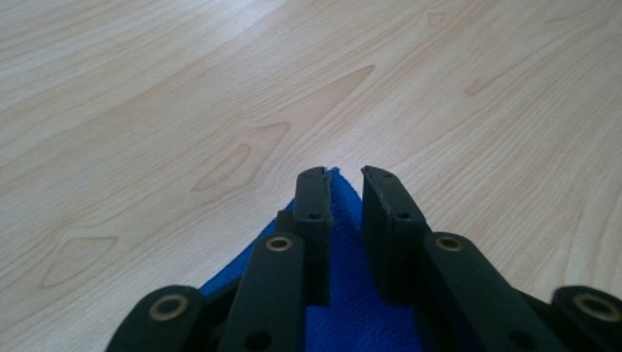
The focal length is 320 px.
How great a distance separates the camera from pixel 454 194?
0.560 ft

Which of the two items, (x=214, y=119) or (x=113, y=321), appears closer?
(x=113, y=321)

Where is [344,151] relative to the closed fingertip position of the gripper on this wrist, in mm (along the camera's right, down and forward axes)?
(8, -21, 59)

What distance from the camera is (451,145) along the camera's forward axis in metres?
0.184

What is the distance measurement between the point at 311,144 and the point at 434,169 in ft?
0.228

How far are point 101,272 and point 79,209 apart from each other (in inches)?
1.24

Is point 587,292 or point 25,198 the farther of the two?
point 25,198

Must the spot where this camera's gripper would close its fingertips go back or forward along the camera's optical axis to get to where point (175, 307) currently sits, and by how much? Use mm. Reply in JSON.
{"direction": "back", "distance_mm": 56}

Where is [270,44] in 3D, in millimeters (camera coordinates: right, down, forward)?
(-25, -82, 198)

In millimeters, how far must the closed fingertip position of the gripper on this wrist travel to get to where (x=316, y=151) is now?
61

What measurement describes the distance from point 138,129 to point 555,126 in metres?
0.247

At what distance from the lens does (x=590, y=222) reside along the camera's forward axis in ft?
0.576

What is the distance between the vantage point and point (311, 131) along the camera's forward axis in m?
0.175

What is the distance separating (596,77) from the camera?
0.228 meters

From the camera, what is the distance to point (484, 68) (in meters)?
0.216

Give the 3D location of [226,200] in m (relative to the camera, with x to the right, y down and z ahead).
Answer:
(-0.041, 0.012, 0.152)

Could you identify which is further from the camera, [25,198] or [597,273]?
[597,273]

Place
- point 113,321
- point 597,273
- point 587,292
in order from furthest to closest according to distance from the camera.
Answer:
point 597,273
point 113,321
point 587,292

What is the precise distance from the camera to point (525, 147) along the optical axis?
0.628 ft

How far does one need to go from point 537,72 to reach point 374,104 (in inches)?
5.07

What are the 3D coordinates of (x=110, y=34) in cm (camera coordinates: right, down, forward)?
(-11.7, -8.3, 18.4)

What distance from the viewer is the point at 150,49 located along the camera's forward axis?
18.4 centimetres

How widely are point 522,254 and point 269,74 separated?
169 mm

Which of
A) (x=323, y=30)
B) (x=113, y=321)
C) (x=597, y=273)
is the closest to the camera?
(x=113, y=321)

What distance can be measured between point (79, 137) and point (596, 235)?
10.83 inches

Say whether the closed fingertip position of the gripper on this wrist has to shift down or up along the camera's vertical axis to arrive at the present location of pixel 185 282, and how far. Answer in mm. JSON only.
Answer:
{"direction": "down", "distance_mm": 38}

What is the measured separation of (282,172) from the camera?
16.2 centimetres
